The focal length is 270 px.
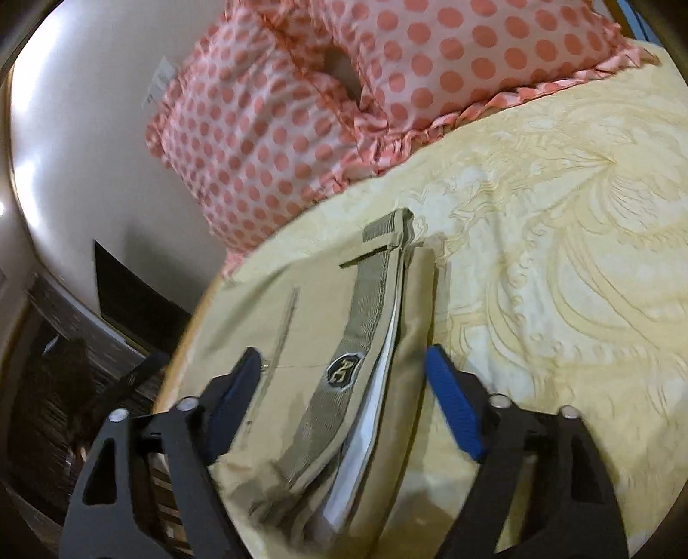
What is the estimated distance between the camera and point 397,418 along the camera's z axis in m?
0.099

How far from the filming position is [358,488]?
3.16 inches

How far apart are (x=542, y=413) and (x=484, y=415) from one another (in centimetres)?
2.3

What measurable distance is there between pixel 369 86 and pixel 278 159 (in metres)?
0.178

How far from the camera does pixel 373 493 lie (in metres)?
0.079

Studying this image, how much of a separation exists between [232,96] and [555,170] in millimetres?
450

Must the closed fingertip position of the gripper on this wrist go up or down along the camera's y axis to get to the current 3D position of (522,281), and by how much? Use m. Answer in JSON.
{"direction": "up", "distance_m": 0.037}

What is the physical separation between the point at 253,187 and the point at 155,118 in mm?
421

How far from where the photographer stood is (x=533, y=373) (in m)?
0.081

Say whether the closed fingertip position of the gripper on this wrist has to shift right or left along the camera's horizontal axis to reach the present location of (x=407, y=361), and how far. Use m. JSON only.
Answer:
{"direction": "right", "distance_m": 0.028}

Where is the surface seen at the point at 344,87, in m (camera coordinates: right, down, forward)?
(0.002, -0.328, 0.361)

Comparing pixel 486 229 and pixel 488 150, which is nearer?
pixel 486 229

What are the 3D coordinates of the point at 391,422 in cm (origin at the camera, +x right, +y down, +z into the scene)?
(2.0, 5.7, 9.7)

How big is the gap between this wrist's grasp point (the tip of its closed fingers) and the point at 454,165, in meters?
0.188

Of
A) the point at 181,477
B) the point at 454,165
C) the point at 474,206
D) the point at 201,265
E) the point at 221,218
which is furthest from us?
the point at 201,265

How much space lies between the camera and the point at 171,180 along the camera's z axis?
2.041 ft

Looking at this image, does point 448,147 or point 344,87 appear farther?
point 344,87

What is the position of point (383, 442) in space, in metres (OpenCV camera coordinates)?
(0.016, 0.064, 0.092)

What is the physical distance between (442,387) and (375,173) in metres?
0.276

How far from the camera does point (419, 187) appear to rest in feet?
0.726

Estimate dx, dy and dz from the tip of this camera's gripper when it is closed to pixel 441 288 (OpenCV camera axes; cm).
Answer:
(5.4, -3.3, 1.5)

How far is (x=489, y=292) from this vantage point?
0.118 m

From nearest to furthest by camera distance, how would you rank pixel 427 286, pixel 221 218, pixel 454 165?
pixel 427 286
pixel 454 165
pixel 221 218

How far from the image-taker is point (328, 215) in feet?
1.082

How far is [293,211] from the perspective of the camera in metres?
0.425

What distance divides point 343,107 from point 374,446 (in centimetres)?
42.2

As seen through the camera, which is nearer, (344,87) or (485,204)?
(485,204)
